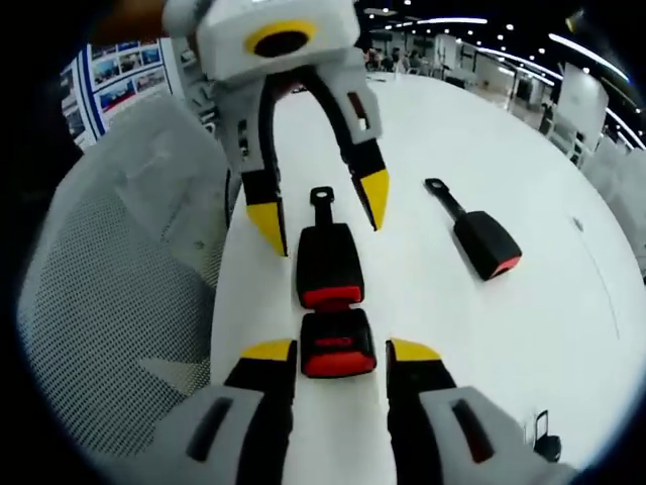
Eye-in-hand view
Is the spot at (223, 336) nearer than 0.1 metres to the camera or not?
no
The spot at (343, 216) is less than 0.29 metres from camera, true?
yes
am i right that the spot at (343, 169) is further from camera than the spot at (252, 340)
yes
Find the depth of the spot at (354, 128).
around 0.116 metres
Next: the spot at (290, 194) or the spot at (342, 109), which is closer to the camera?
the spot at (342, 109)
